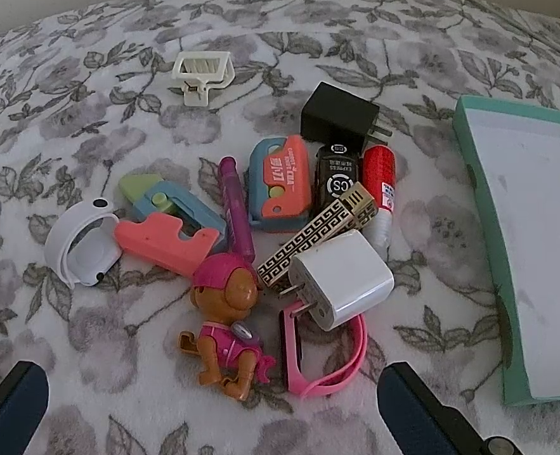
Q1. Less than 170 millimeters between the lens and the toy dog near (229, 325)? Answer yes or no.
A1. No.

Q2. Which one is closer up, the cream plastic clip near (201, 71) or the red glue bottle near (379, 185)?
A2. The red glue bottle.

Q3. depth from camera for the pink wristband near (330, 366)
In millimetres, please.
A3. 213 millimeters.

Q4. how far apart the cream plastic clip near (201, 71) and the toy dog near (229, 325)
In millimetres, please.
A4. 231 millimeters.

Q5. Compare the white charger near (343, 290) with the black charger near (340, 116): which one is closer to the camera?
A5. The white charger.

Q6. Tell me the distance between the camera and the purple pen near (235, 208). In millimetres, please.
A6. 253 millimeters.

